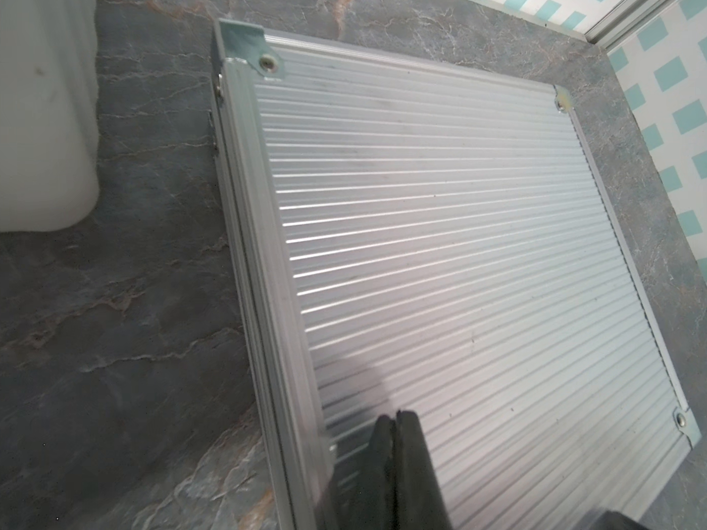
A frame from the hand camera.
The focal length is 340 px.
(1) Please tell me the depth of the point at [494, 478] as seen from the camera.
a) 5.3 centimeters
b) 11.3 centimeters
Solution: b
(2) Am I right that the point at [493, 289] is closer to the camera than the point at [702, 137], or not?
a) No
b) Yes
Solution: b
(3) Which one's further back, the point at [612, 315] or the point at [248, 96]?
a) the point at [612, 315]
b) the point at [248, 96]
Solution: a
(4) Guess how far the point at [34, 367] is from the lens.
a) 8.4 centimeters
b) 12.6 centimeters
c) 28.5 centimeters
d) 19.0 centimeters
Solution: b
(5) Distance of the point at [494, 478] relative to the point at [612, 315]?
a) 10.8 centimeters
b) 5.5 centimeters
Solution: a
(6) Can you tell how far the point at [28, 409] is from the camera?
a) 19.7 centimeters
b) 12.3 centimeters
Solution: b
